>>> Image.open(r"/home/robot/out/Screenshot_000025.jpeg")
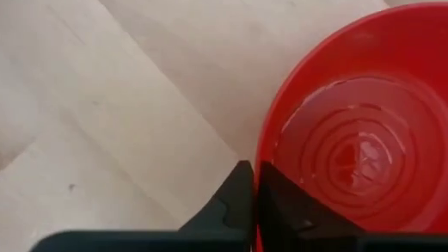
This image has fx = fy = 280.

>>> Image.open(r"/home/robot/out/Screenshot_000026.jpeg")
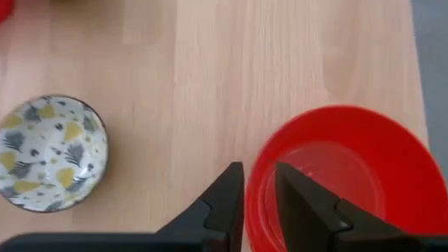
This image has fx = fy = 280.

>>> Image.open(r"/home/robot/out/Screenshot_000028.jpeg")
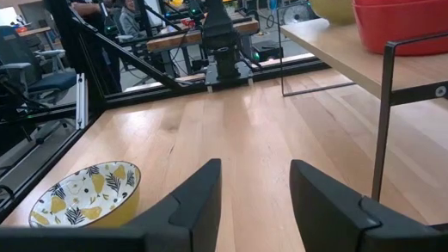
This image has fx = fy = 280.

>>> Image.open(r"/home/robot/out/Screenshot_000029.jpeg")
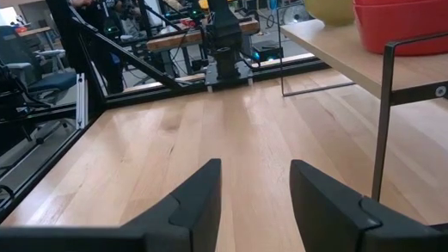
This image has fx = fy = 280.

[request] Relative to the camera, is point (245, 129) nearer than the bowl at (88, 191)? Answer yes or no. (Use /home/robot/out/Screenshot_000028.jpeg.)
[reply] No
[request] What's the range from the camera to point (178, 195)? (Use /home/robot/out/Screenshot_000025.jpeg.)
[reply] 15.3 cm
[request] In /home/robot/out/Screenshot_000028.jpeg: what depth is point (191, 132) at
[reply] 55.1 cm
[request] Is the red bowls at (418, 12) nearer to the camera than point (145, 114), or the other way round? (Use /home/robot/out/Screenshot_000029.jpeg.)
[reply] The red bowls at (418, 12)
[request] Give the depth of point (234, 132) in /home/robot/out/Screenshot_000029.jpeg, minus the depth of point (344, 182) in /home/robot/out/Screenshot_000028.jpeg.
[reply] 17.6 cm
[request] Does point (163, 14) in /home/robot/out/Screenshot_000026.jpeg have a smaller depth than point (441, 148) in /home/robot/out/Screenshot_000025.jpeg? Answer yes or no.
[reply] No
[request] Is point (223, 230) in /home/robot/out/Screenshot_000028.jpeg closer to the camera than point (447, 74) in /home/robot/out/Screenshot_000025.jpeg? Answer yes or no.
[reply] No
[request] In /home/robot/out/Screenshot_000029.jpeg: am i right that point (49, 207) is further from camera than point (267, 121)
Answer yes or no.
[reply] No
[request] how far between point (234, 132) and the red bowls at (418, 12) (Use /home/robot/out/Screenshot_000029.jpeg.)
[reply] 34.0 cm
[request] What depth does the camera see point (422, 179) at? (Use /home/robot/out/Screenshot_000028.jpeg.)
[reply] 31.5 cm
